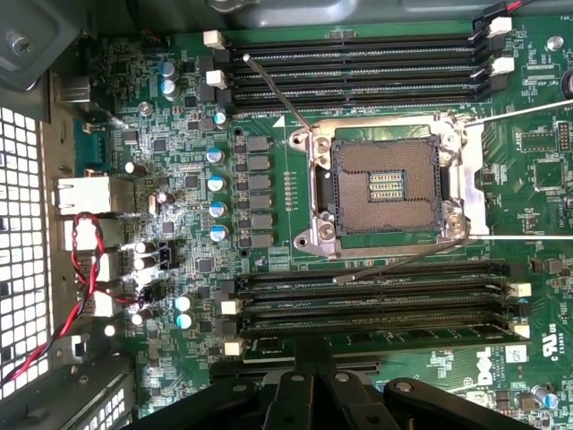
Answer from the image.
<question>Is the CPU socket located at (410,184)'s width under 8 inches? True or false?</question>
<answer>True</answer>
